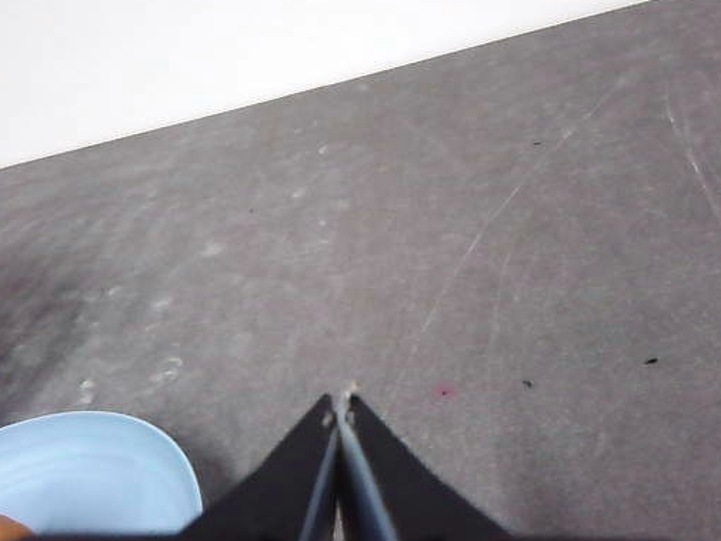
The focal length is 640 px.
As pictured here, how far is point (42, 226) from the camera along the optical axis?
596 mm

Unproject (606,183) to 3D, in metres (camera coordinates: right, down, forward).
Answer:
(0.152, -0.054, 0.406)

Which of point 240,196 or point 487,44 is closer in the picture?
point 240,196

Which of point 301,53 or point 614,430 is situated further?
point 301,53

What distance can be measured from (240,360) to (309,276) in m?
0.079

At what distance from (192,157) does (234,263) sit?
24.4 cm

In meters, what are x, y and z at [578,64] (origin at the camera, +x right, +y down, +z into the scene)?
(0.193, -0.182, 0.584)

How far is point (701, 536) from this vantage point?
21.2 cm

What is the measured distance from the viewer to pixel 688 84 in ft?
1.611

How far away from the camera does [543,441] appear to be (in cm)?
25.8

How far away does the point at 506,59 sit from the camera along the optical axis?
2.133ft

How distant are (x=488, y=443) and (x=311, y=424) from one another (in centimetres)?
17.0

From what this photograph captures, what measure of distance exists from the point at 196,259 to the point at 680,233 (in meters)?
0.311

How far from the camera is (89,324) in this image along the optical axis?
0.426 m

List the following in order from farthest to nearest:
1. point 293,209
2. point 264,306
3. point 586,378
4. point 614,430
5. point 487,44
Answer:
point 487,44 > point 293,209 > point 264,306 > point 586,378 > point 614,430

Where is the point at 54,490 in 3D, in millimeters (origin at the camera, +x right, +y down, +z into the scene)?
(-144, 104, 297)

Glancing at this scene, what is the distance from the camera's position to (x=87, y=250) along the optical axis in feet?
1.718

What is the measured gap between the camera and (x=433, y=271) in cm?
37.5

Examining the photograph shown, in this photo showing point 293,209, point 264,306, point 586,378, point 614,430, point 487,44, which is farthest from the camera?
point 487,44

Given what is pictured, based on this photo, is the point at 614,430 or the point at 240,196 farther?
the point at 240,196

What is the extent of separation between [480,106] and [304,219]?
0.657ft

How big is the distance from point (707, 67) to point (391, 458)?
1.696 feet

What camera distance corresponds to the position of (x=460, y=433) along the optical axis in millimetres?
271
